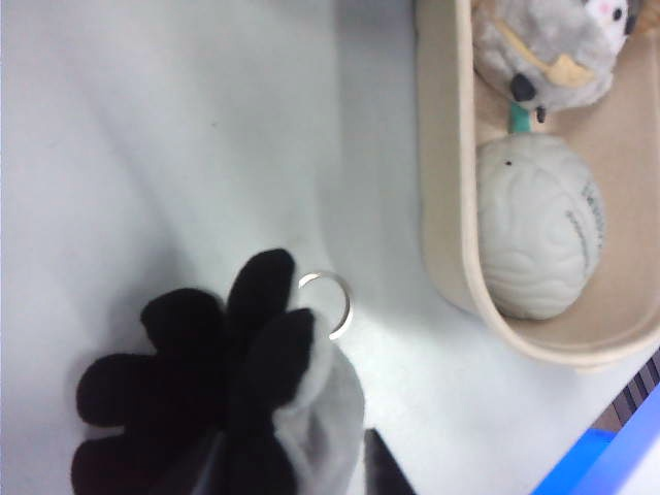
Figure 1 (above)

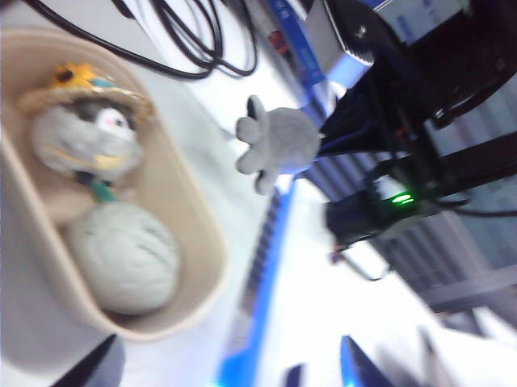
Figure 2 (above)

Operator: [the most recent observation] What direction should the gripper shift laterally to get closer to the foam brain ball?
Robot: left
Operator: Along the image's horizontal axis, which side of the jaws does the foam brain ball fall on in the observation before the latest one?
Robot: right
